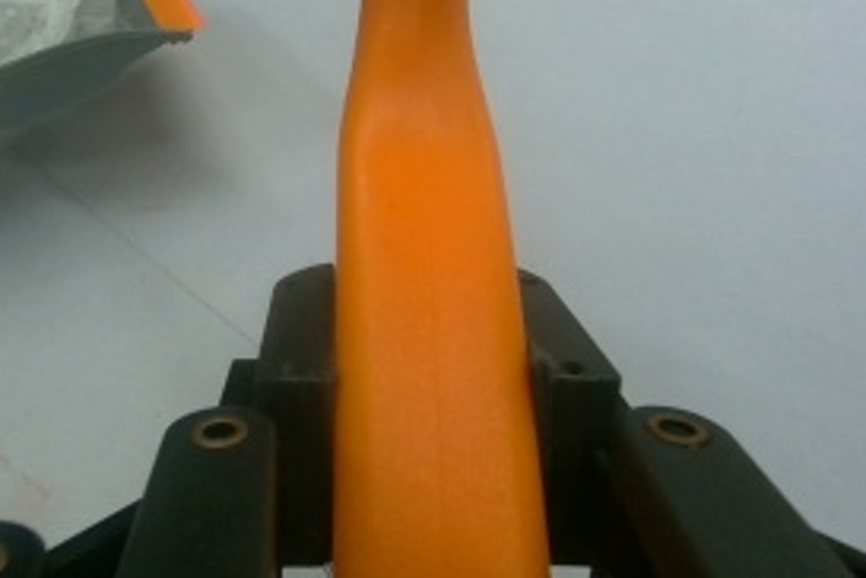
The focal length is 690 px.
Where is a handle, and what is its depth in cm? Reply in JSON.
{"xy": [436, 220], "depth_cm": 8.9}
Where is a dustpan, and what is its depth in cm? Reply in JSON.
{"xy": [30, 58], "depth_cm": 26.6}
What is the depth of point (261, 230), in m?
0.297
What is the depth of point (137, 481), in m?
0.229
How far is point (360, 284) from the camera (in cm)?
8.6
